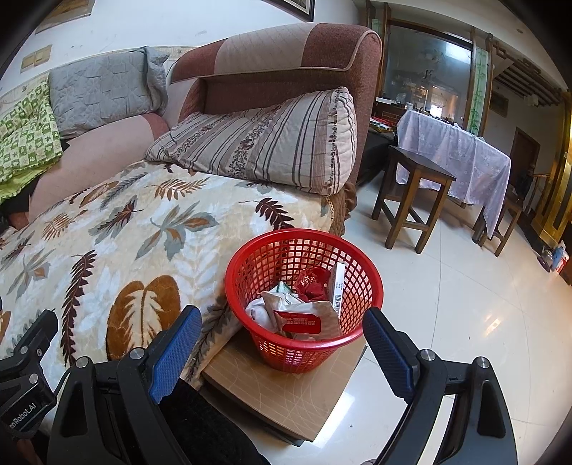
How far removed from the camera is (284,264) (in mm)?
385

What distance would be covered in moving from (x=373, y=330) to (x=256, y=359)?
1.031 ft

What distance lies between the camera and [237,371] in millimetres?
331

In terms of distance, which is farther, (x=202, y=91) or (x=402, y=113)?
(x=402, y=113)

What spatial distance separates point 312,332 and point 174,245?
24.8 cm

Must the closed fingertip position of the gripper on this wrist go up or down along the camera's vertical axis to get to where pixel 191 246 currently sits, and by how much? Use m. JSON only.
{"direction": "up", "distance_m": 0.037}

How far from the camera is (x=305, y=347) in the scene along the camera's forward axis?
0.201m

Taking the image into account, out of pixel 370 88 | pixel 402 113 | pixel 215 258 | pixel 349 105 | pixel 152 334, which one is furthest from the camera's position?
pixel 402 113

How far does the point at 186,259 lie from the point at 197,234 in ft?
0.193

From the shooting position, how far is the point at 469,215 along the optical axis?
166.4 cm

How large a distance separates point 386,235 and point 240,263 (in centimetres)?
109.3

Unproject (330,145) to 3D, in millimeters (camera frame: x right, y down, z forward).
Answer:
(108, -227, 443)

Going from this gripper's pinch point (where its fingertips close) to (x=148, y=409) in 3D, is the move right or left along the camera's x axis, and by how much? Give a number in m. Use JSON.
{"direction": "left", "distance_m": 0.039}

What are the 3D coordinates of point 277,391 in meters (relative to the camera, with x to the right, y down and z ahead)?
(-0.008, 0.241, 0.311)

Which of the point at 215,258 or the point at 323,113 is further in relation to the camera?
the point at 323,113

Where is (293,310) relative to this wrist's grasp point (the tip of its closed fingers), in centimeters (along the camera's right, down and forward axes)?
(1.3, 4.3, 14.0)

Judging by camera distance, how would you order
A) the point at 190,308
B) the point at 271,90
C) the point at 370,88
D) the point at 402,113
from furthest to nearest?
1. the point at 402,113
2. the point at 271,90
3. the point at 370,88
4. the point at 190,308

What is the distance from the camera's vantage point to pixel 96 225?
1.182 feet

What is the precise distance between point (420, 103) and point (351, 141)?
3.186 metres

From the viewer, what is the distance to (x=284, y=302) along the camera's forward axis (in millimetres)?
290

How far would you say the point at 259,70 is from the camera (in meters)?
0.561

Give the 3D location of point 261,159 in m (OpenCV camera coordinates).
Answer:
(-0.052, -0.218, 0.511)

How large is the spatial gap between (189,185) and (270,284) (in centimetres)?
33.5

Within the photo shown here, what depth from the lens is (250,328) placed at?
216mm

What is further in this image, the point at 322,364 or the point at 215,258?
the point at 322,364

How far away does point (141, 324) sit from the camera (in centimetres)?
21.8

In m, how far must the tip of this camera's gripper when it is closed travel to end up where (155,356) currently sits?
0.081
